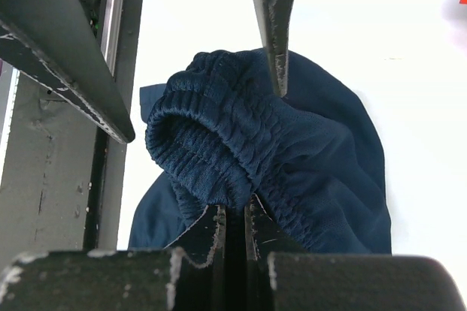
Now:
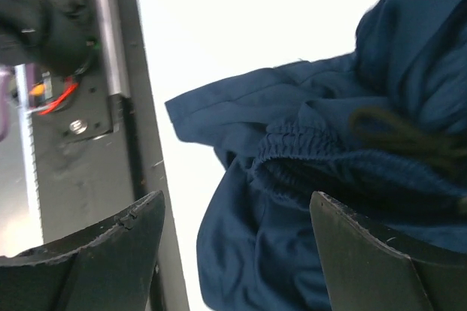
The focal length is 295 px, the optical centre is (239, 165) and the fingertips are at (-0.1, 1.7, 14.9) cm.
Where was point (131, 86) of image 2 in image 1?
[117, 68]
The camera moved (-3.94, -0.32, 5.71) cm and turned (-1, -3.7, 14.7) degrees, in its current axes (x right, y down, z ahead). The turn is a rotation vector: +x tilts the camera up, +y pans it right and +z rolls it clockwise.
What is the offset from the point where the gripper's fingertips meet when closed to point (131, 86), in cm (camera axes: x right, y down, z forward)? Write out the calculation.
In image 1: (117, 68)
Lens distortion: small
With the camera's turn undone = (117, 68) rotated by (1, 3.7, -14.7) degrees = (117, 96)
Disparity in x = 117 - 131 = -14 px
Pixels from centre = 117 - 239 = -122 px
Depth = (focal length * move right - pixels from centre * move ahead) / disparity = (295 * (-3.94) - (-122) * 5.71) / (-14) = (-1162.3 - (-696.62)) / (-14) = -465.68 / (-14) = 33.3 cm
Right of the camera = (x - centre x) * depth / focal length = (131 - 239) * 33.3 / 295 = -12.2 cm
Down from the camera = (y - centre y) * depth / focal length = (86 - 165) * 33.3 / 295 = -8.9 cm
From the fingertips = (right, down, depth) - fingertips = (-12.2, -8.9, 33.3) - (-0.1, 1.7, 14.9) = (-12.1, -10.6, 18.4) cm
Between the fingers? no
